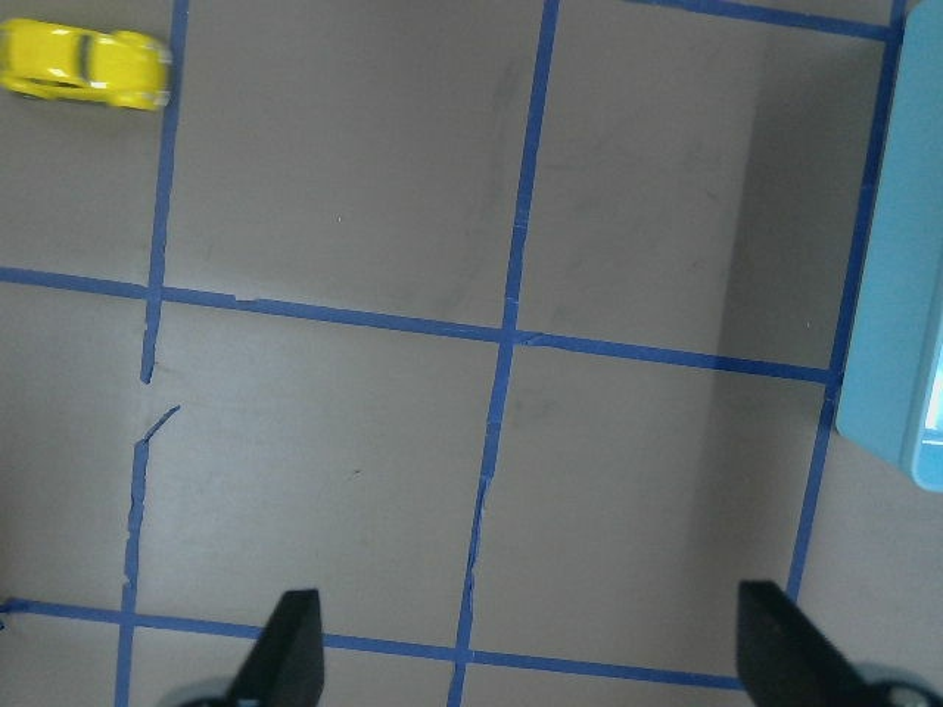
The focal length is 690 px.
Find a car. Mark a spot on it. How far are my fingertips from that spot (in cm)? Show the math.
Where the fingertips would meet: at (524, 600), depth ≈ 16.0 cm
Car: at (50, 62), depth ≈ 43.2 cm
Forward = object depth - fingertip depth = 43.2 - 16.0 = 27.2 cm
Right of the fingertips ≈ -28.0 cm
Down from the fingertips ≈ -24.2 cm
Straight-line distance = √(forward² + right² + down²) = √(27.2² + (-28.0)² + (-24.2)²) = 45.9 cm
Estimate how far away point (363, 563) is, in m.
0.50
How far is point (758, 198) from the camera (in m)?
0.48
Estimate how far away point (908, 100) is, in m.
0.45
